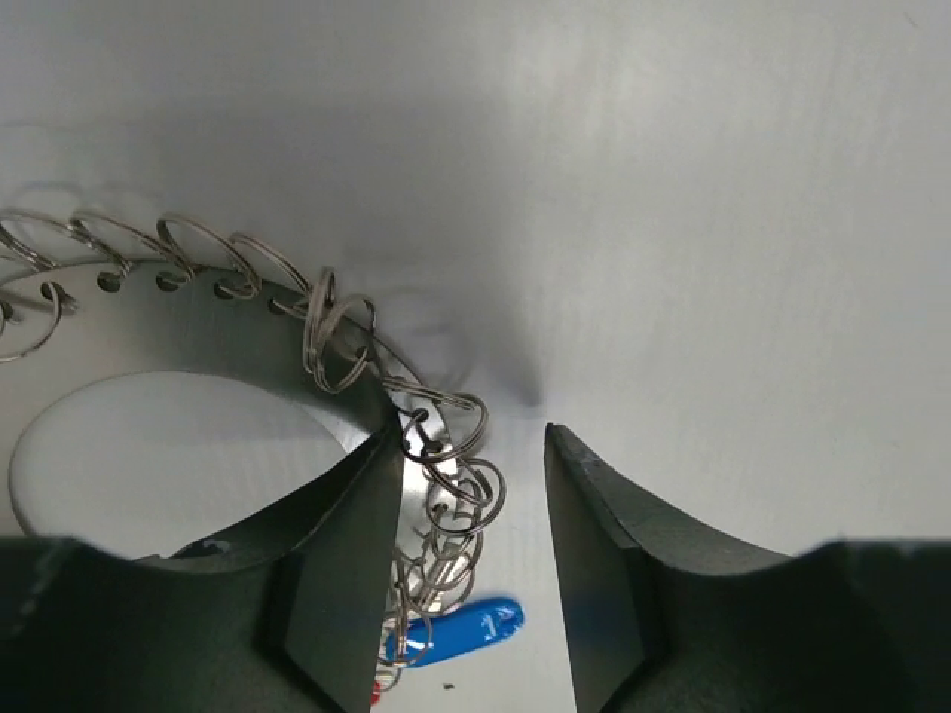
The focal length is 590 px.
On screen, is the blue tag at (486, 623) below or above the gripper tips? below
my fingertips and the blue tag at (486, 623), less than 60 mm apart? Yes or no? no
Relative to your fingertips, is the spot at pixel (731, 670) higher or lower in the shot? lower
